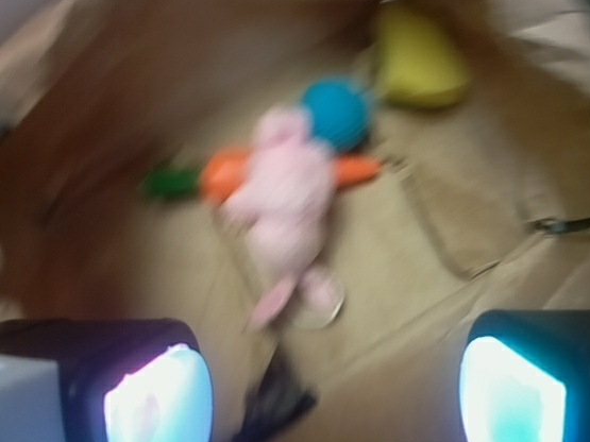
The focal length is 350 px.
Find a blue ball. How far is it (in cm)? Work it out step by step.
Pixel: (335, 114)
Edge pixels: (325, 78), (352, 149)
Size in the image = sqrt((352 - 325)^2 + (149 - 78)^2) = 76 px
True size: about 4.0 cm
Distance = focal length * true size / size in the image = 350 * 4.0 / 76 = 18.4 cm
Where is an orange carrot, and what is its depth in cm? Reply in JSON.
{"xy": [230, 172], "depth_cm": 18.2}
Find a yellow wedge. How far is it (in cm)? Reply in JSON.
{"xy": [419, 61], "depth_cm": 18.1}
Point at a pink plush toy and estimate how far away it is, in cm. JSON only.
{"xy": [285, 199], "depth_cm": 15.3}
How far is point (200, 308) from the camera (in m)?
0.189
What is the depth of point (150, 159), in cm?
20.5
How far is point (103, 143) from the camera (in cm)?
19.1
